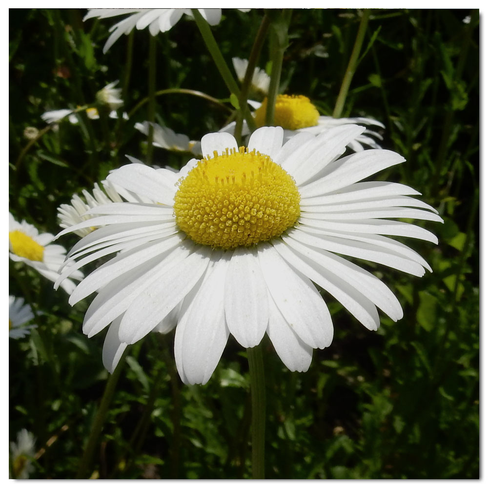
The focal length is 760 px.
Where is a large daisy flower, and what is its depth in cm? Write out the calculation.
Position in the image: (249, 248)
Edges: (59, 280), (431, 207)
Apparent size = sqrt((431 - 59)**2 + (280 - 207)**2) = 379 px
Physical size ~ 6.2 cm
Depth = focal length * physical size / apparent size = 760 * 6.2 / 379 = 12.4 cm
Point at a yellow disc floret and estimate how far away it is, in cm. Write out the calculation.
Position in the image: (236, 200)
Edges: (174, 207), (299, 193)
Apparent size = sqrt((299 - 174)**2 + (207 - 193)**2) = 126 px
Physical size ~ 2.1 cm
Depth = focal length * physical size / apparent size = 760 * 2.1 / 126 = 12.7 cm
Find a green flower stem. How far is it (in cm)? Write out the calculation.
Position in the image: (257, 409)
Edges: (255, 346), (258, 478)
Apparent size = sqrt((258 - 255)**2 + (478 - 346)**2) = 132 px
Physical size ~ 2.2 cm
Depth = focal length * physical size / apparent size = 760 * 2.2 / 132 = 12.7 cm
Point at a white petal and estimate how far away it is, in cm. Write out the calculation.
Position in the image: (206, 327)
Edges: (194, 383), (218, 259)
Apparent size = sqrt((218 - 194)**2 + (383 - 259)**2) = 126 px
Physical size ~ 1.9 cm
Depth = focal length * physical size / apparent size = 760 * 1.9 / 126 = 11.5 cm
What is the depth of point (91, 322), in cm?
12.0
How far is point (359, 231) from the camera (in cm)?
12.3
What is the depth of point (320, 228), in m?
0.127
